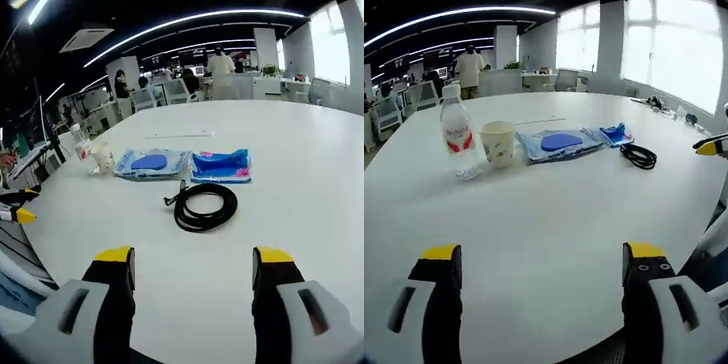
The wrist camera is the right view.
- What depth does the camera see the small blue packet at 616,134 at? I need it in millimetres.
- Maybe 480 millimetres.
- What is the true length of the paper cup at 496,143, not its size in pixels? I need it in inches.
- It's 3.7 inches long.
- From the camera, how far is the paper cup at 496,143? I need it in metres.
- 0.295 metres from the camera.
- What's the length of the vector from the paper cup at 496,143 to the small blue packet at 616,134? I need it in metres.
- Just about 0.375 metres.
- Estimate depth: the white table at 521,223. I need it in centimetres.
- 23.0 centimetres.
